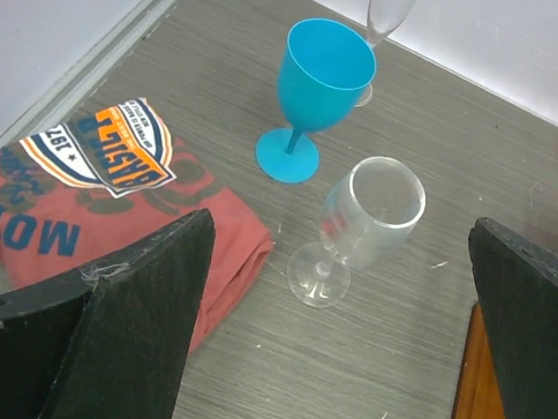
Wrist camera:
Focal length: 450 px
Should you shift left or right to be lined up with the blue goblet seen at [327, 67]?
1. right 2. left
2

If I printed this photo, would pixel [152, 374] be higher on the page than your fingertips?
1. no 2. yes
1

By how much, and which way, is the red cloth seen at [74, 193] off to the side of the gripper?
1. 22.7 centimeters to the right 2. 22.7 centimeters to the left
2

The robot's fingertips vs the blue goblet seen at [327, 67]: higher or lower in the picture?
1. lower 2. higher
1

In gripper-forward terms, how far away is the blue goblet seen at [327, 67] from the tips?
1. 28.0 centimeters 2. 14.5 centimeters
1

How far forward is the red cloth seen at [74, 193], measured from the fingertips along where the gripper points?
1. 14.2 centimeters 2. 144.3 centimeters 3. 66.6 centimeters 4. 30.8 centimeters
1

